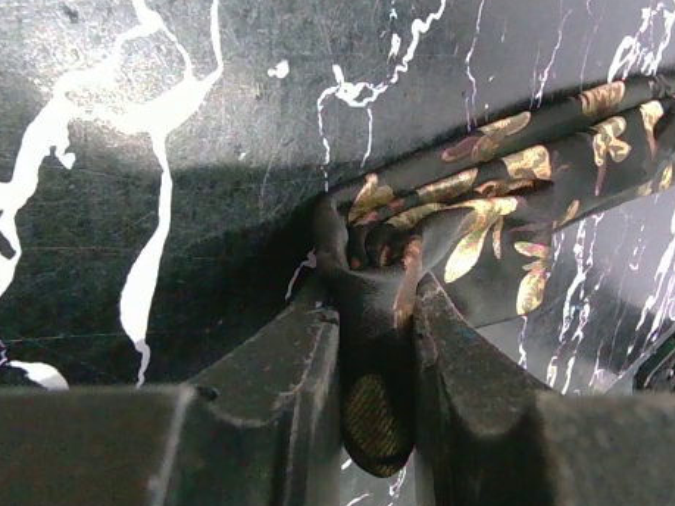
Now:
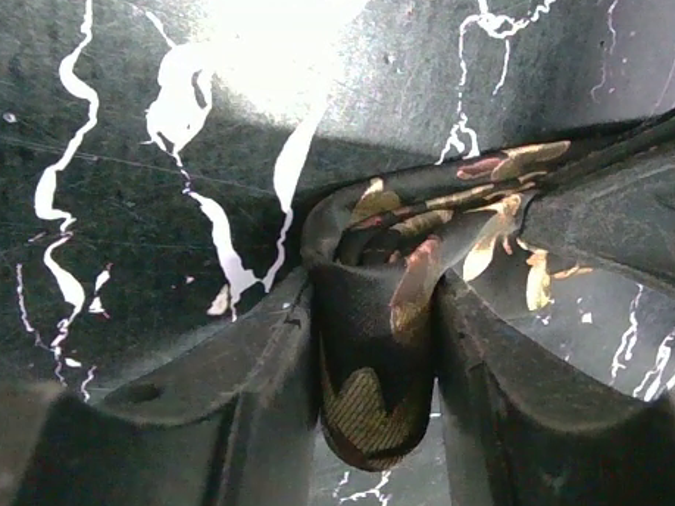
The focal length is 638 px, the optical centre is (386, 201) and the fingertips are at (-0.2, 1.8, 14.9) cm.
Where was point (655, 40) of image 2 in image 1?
[512, 81]
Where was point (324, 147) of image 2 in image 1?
[177, 267]
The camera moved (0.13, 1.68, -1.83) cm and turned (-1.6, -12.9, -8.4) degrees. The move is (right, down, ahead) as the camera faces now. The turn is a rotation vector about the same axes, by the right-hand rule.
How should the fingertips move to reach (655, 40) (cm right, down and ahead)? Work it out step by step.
In image 1: (512, 81)
Lens distortion: small
Without the rotation = (512, 81) rotated by (1.6, 12.9, 8.4) degrees = (691, 85)
Disparity in y = 85 - 40 = 45 px
Pixels from centre = 85 - 201 = -116 px
Depth = (focal length * move down - pixels from centre * move ahead) / disparity = (638 * 1.68 - (-116) * (-1.83)) / 45 = (1071.84 - 212.28) / 45 = 859.56 / 45 = 19.1 cm
Right of the camera = (x - centre x) * depth / focal length = (655 - 386) * 19.1 / 638 = 8.1 cm
Down from the camera = (y - centre y) * depth / focal length = (40 - 201) * 19.1 / 638 = -4.8 cm
Offset = (right, down, depth) - fingertips = (8.1, -4.8, 19.1) - (-0.2, 1.8, 14.9) = (8.3, -6.6, 4.2) cm
Between the fingers? no
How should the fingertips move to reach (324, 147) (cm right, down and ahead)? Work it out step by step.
In image 1: (177, 267)
Lens distortion: small
Without the rotation = (177, 267) rotated by (1.6, 12.9, 8.4) degrees = (322, 227)
Disparity in y = 227 - 147 = 80 px
Pixels from centre = 227 - 201 = 26 px
Depth = (focal length * move down - pixels from centre * move ahead) / disparity = (638 * 1.68 - 26 * (-1.83)) / 80 = (1071.84 - (-47.58)) / 80 = 1119.42 / 80 = 14.0 cm
Right of the camera = (x - centre x) * depth / focal length = (324 - 386) * 14.0 / 638 = -1.4 cm
Down from the camera = (y - centre y) * depth / focal length = (147 - 201) * 14.0 / 638 = -1.2 cm
Offset = (right, down, depth) - fingertips = (-1.4, -1.2, 14.0) - (-0.2, 1.8, 14.9) = (-1.2, -3.0, -0.9) cm
Between the fingers? no
